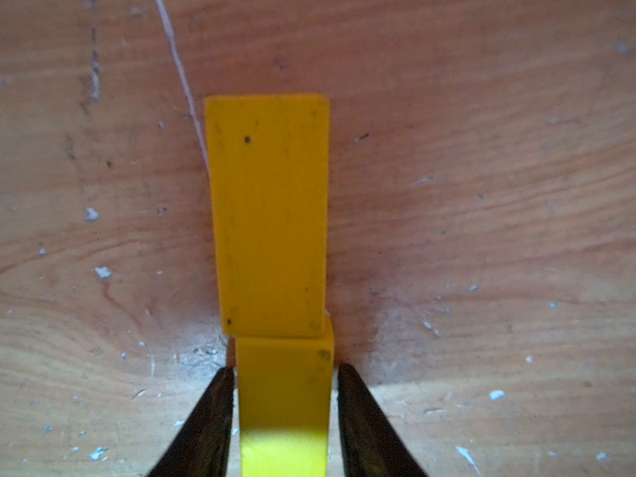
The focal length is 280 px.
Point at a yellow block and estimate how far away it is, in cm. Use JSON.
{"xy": [272, 440], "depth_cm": 8.3}
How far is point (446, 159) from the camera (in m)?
0.08
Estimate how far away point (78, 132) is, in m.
0.08
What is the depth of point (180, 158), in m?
0.08
